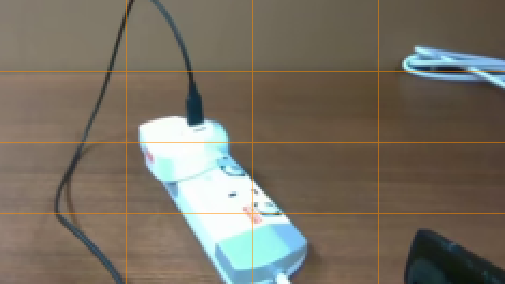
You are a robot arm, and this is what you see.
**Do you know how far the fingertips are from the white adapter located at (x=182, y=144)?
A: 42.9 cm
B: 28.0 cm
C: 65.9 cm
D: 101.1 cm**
B

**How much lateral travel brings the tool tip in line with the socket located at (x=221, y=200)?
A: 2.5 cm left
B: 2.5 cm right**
B

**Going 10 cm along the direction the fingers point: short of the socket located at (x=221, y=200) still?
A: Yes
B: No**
A

